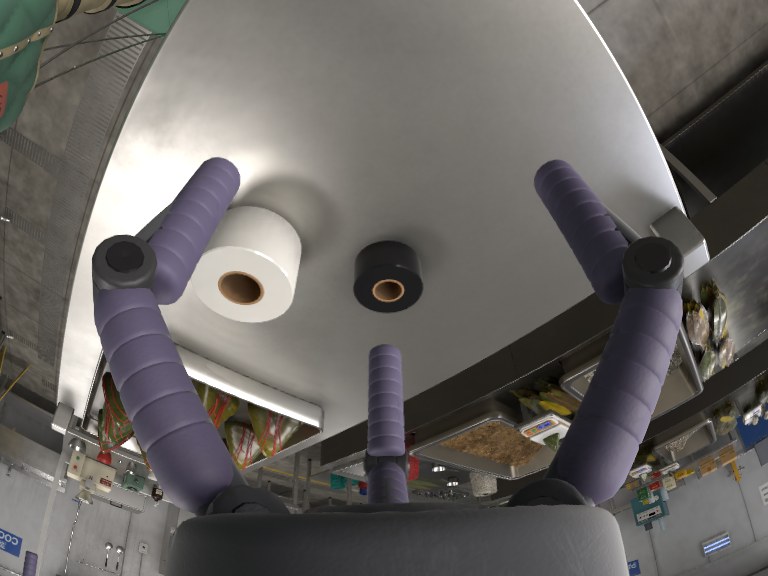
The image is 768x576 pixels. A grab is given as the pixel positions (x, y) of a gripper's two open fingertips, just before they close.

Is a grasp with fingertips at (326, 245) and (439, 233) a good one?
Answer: No

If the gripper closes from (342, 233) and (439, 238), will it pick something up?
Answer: No

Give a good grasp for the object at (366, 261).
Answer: [[341, 273], [433, 268]]

